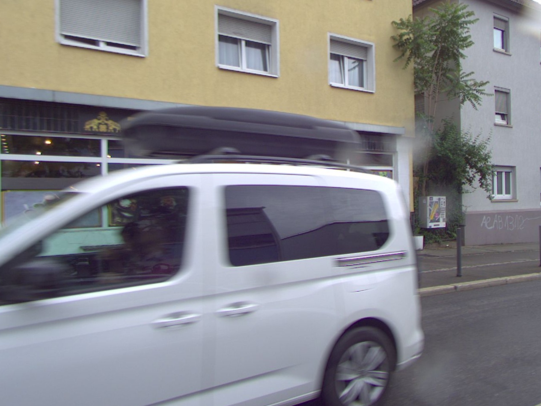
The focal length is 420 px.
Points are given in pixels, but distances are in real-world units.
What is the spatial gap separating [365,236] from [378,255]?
0.20 meters

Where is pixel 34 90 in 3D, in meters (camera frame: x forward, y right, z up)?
(8.17, -4.58, 2.10)

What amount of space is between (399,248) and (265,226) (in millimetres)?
1191

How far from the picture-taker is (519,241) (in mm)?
15995

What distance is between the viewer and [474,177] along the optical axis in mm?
15896

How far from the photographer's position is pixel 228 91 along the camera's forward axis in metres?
10.5

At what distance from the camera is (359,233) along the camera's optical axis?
10.2ft

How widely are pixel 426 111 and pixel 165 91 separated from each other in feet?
29.2

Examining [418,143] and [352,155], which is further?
[418,143]

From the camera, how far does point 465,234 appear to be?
15441mm

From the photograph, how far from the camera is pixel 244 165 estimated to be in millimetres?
2796

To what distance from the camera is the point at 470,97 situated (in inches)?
619

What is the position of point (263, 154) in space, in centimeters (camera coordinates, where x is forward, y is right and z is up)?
(336, -6, 37)

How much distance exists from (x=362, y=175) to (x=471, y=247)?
39.3 feet

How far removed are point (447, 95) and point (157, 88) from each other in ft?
29.4

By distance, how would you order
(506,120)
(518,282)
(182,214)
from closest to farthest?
(182,214), (518,282), (506,120)

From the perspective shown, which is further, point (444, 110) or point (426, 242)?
point (444, 110)

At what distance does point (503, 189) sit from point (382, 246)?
17.0 m

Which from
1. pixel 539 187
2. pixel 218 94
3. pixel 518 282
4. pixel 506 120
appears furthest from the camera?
pixel 539 187

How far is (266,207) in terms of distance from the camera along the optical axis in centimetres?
273

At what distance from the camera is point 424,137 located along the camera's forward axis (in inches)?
569

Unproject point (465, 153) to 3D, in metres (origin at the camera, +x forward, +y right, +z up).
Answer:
(14.73, 6.86, 1.65)

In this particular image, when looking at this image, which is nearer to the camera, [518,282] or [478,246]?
[518,282]
